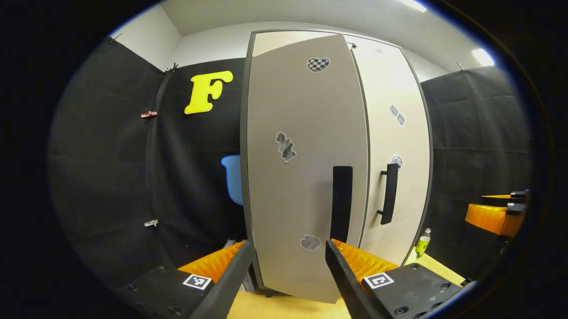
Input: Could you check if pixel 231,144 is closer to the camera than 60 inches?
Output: Yes.
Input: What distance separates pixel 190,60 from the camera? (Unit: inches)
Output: Its depth is about 33.2 inches.
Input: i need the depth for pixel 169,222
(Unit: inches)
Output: 29.1 inches from the camera.
